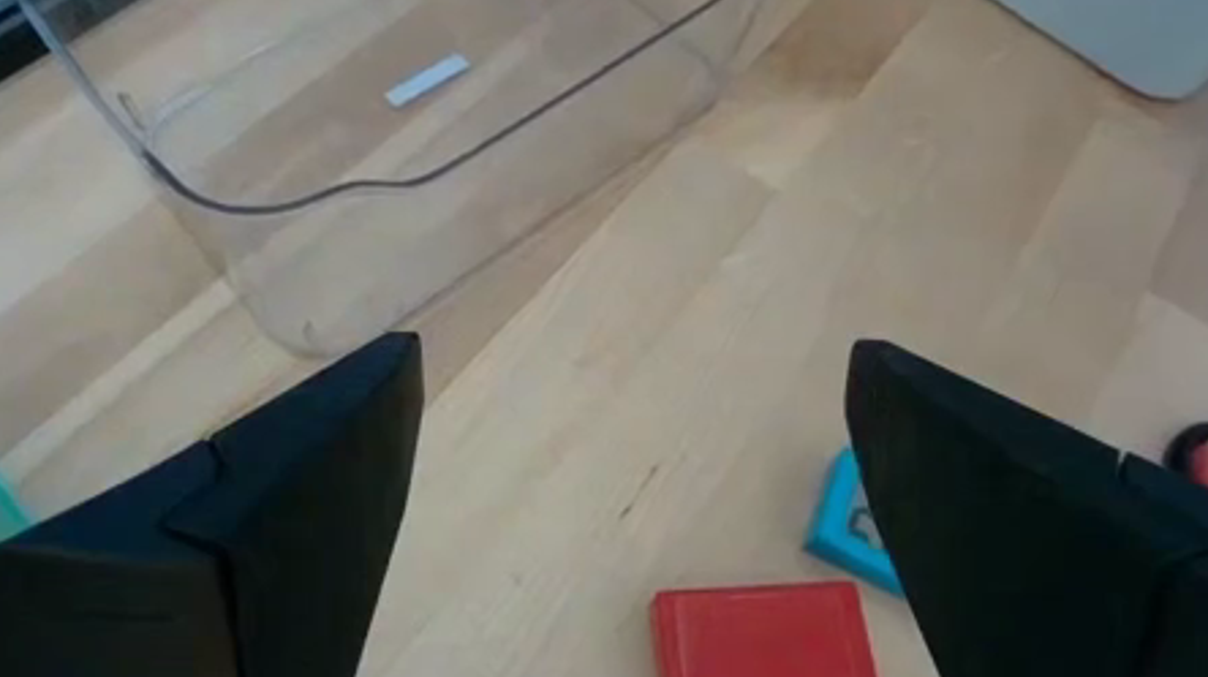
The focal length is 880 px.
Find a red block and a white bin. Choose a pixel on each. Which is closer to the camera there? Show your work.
Red block: at (755, 643), depth ≈ 25.5 cm
White bin: at (1160, 17), depth ≈ 38.7 cm
Depths: 25.5 < 38.7
Closer to the camera: red block
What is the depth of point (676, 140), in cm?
38.3
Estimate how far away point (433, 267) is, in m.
0.339
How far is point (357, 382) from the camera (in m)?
0.089
